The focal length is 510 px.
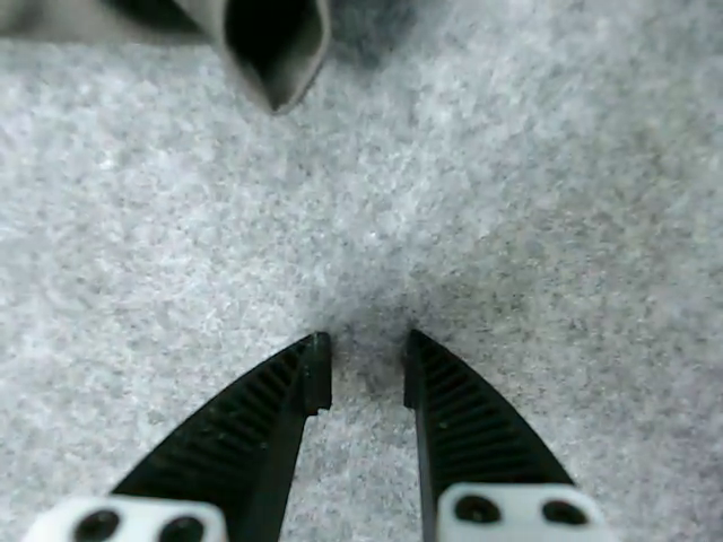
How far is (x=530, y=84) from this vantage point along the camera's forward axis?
102 mm

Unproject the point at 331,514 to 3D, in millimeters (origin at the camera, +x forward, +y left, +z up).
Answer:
(142, 5, -69)

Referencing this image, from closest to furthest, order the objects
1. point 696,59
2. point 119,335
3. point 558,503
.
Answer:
point 558,503 → point 696,59 → point 119,335

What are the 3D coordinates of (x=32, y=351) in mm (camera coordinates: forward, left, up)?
(124, 76, -21)

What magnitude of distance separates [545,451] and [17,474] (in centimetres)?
13.5

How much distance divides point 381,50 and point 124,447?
0.379ft

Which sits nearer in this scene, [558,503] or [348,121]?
[558,503]

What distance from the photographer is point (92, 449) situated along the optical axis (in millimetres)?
135

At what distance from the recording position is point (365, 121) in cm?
10.4

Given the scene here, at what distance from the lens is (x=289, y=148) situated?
0.349 ft

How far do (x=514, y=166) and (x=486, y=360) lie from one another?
0.154 feet

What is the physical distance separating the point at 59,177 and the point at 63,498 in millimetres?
90

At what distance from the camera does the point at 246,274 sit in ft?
0.382

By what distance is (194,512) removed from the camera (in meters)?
0.072

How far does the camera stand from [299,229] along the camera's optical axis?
4.43 inches

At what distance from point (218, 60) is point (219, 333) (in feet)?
0.198

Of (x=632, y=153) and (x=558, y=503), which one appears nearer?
(x=558, y=503)

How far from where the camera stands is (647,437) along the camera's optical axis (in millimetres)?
132

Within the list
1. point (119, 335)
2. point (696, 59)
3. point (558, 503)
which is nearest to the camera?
point (558, 503)

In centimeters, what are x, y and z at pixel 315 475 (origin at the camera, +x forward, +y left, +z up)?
(13.7, 0.9, -5.6)

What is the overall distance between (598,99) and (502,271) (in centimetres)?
4.0

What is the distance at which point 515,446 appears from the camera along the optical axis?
0.087 m

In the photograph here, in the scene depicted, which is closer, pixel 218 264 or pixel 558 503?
pixel 558 503
